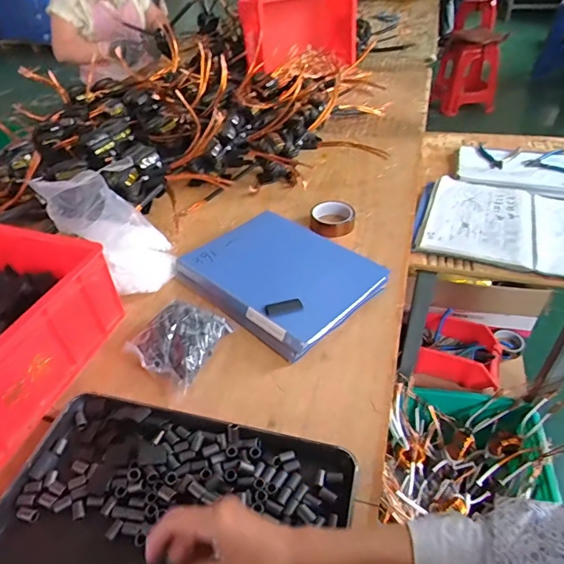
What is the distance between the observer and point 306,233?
864 millimetres

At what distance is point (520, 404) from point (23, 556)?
1.135 metres

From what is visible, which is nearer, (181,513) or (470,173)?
(181,513)

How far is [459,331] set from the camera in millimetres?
1290

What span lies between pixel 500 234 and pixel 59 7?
6.210 ft

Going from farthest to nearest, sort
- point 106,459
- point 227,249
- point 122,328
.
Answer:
point 227,249 → point 122,328 → point 106,459

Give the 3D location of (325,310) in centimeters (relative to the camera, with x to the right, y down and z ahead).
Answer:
(7.1, 4.6, 71.3)

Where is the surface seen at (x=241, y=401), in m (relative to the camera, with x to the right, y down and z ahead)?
(-0.057, 0.170, 0.620)

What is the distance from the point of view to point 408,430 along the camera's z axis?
1180 mm

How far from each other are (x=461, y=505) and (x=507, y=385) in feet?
1.202

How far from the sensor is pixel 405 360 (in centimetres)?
119.3

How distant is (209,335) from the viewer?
66.5 centimetres

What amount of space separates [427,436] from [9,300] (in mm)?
1038

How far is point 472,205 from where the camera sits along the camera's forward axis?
3.425 feet

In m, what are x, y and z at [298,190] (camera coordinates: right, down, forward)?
(0.039, -0.214, 1.021)

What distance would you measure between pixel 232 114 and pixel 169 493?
3.228ft

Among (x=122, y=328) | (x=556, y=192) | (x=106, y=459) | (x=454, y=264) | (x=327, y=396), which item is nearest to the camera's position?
(x=106, y=459)

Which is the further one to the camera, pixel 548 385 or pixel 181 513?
pixel 548 385

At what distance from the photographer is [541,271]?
86.7cm

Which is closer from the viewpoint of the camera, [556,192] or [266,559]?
[266,559]

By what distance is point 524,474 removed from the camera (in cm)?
101.5

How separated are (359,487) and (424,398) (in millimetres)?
760

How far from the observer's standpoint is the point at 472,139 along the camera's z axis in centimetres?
132.7
